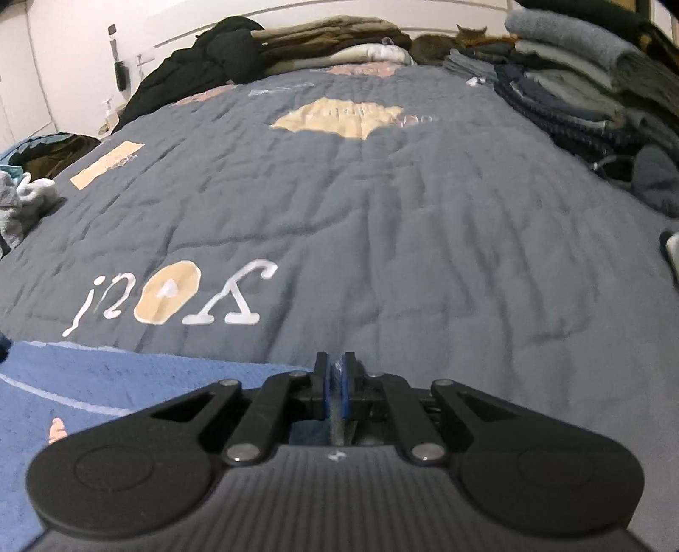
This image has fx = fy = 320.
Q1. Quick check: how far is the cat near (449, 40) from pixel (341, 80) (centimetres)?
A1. 58.4 cm.

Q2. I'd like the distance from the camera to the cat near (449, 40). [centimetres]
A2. 84.8 cm.

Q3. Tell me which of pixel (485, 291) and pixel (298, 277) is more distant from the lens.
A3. Pixel (298, 277).

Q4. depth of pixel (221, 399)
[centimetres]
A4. 7.7 cm.

